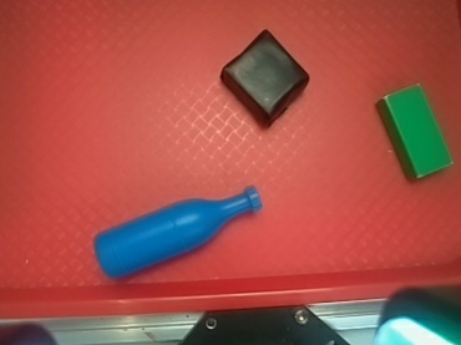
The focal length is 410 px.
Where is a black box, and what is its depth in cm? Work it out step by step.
Position in the image: (264, 77)
Endpoints: (241, 52), (288, 103)
Apparent size = √((288 − 241)² + (103 − 52)²) = 69 px
Physical size ≈ 4.9 cm
Distance from the camera = focal length × physical size / apparent size = 410 × 4.9 / 69 = 29.1 cm
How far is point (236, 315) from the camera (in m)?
0.274
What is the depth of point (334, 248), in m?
0.298
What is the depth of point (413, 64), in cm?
30.7
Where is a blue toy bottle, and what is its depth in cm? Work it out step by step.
Position in the image: (172, 234)
Endpoints: (97, 261), (260, 197)
Apparent size = √((260 − 97)² + (261 − 197)²) = 175 px
Physical size ≈ 11.7 cm
Distance from the camera = focal length × physical size / apparent size = 410 × 11.7 / 175 = 27.4 cm
